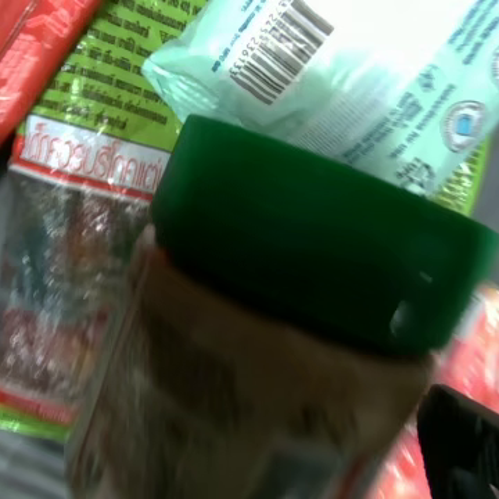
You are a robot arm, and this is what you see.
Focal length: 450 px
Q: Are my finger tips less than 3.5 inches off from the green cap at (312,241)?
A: Yes.
